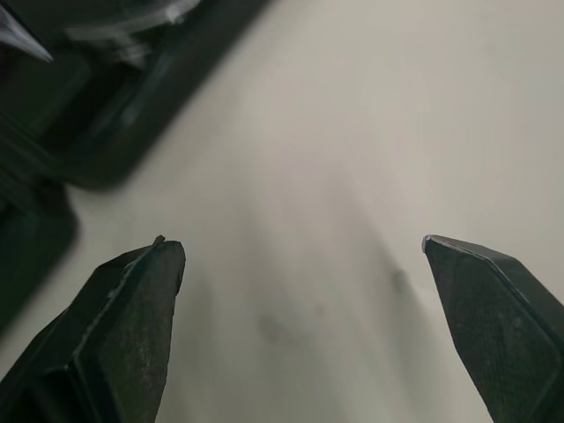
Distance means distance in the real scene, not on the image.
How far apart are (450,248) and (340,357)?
5.5cm

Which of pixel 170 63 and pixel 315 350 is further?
pixel 170 63

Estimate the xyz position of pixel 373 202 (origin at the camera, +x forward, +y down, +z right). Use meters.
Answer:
(0.130, -0.004, 0.034)

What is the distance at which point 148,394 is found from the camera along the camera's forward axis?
2.67 inches

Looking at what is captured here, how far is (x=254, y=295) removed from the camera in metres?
0.127

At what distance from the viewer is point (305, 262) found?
5.05 inches

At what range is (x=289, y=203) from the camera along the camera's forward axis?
136 millimetres

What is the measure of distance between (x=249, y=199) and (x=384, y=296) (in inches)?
2.48

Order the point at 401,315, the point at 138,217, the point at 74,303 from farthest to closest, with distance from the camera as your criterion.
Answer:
1. the point at 138,217
2. the point at 401,315
3. the point at 74,303

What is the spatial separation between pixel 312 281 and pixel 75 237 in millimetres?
104

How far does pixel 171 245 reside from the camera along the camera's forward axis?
0.095 metres

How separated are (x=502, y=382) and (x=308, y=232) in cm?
7.7

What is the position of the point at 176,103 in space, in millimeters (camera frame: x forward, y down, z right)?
(158, -50, -48)

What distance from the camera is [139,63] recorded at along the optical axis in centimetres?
16.0

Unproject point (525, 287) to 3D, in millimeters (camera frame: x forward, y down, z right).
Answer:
(63, 14, 45)

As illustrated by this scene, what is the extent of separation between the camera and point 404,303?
0.117 m

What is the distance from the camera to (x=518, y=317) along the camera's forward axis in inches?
2.43

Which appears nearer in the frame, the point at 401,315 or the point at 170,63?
the point at 401,315

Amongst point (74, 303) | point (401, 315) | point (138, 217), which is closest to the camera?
point (74, 303)

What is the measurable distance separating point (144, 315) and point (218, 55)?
0.134 meters

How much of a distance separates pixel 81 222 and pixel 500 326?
0.514 feet

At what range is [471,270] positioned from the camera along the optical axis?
0.250ft

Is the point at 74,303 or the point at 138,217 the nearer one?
the point at 74,303
